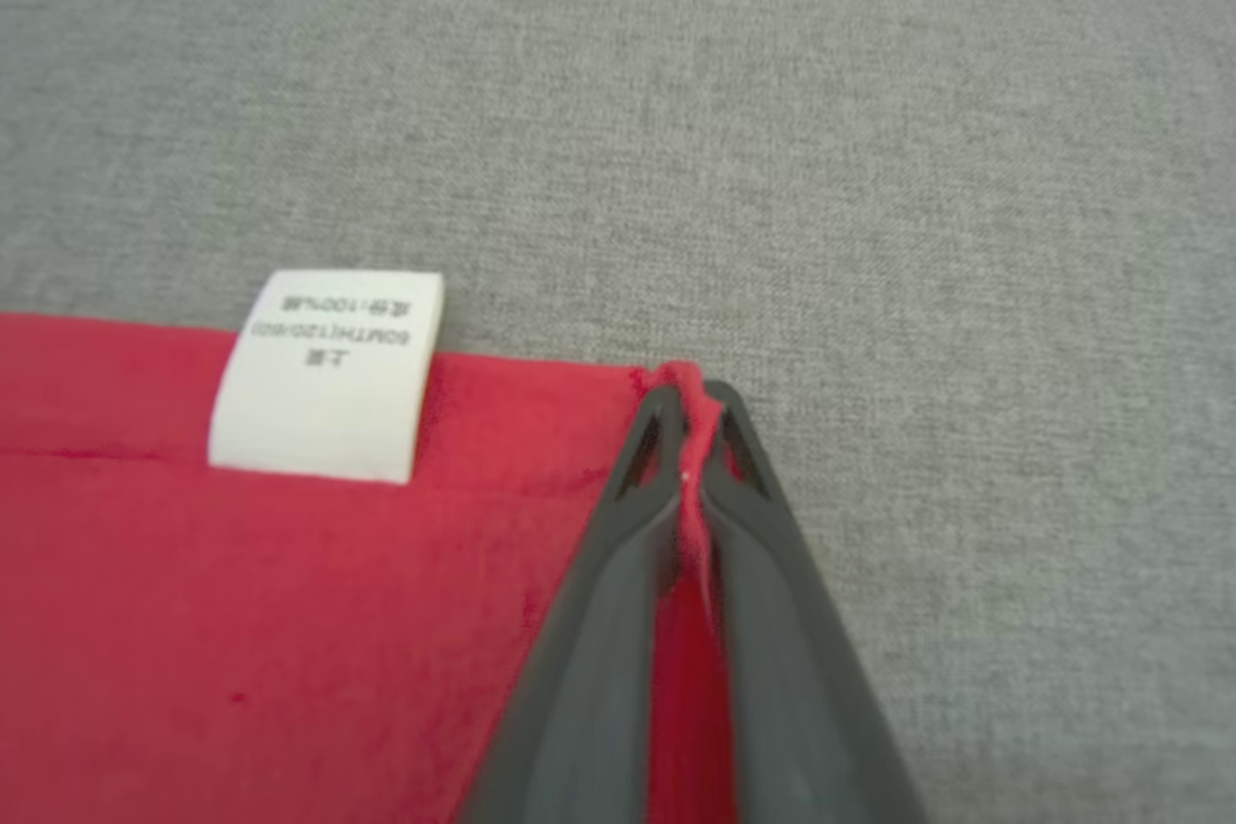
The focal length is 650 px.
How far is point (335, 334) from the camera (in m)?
0.093
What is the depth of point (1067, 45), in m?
0.146
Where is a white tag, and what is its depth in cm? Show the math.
Location: (331, 372)
Edge pixels: (312, 475), (340, 270)
Size in the image = √((340 − 312)² + (475 − 270)²) = 207 px
Real size ≈ 3.1 cm
Distance = focal length × real size / size in the image = 650 × 3.1 / 207 = 9.7 cm
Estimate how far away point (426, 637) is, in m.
0.084
